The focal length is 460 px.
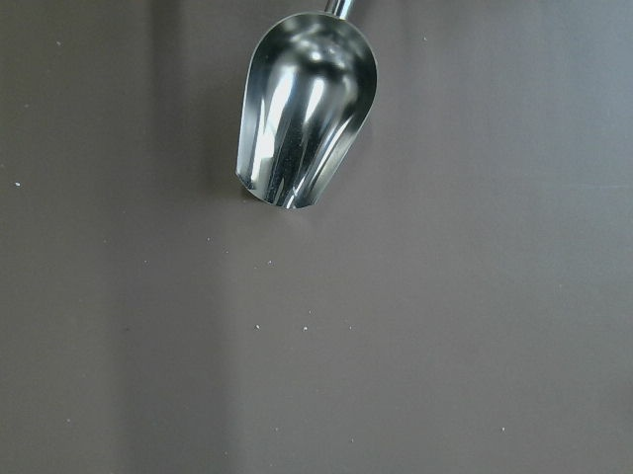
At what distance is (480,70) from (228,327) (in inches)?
11.90

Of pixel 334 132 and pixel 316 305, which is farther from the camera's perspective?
pixel 316 305

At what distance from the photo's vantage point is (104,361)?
1.230 feet

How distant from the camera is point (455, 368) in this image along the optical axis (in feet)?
1.279

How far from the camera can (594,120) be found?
0.392m

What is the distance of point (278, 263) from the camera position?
1.250 feet

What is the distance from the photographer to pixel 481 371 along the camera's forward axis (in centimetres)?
39.1

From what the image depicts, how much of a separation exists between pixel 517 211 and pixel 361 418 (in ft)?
0.722

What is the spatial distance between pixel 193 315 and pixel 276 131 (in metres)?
0.165

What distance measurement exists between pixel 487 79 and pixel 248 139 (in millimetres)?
208

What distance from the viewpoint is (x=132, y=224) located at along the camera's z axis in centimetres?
37.4

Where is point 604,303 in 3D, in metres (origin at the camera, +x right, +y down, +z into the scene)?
(0.249, 0.059, 0.395)

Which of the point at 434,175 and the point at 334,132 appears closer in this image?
the point at 334,132

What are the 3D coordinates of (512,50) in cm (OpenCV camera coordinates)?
(16.6, -15.7, 38.8)

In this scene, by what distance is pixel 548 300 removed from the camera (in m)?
0.393

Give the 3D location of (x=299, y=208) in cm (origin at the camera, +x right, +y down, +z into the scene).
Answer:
(-1.5, -2.2, 38.0)

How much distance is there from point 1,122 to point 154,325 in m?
0.205

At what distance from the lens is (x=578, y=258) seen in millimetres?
393

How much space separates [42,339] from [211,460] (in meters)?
0.171

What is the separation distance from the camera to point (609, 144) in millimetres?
393
